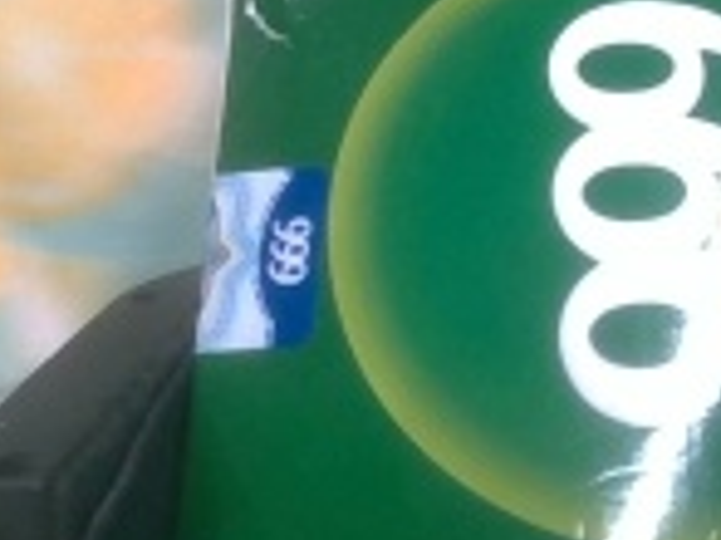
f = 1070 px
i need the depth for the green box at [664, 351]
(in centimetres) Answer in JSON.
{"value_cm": 7.1}
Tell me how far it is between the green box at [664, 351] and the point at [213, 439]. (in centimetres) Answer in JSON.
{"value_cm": 3.2}
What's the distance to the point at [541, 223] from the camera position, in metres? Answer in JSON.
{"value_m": 0.074}
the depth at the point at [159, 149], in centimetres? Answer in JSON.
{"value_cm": 27.3}
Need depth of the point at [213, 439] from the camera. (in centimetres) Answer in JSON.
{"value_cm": 7.6}
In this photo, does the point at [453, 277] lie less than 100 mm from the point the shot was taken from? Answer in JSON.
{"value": true}
